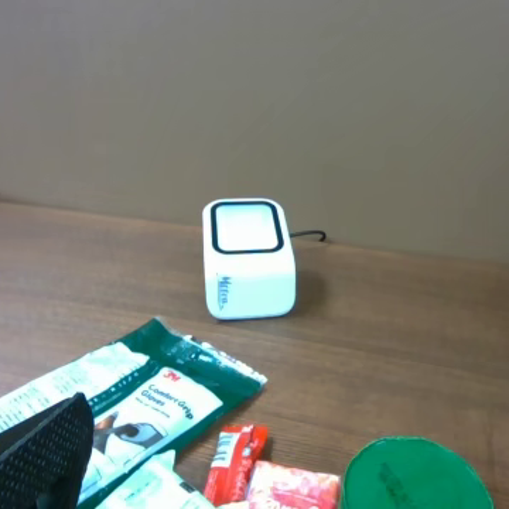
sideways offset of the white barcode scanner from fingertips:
Left 6 cm
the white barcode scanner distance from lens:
44 cm
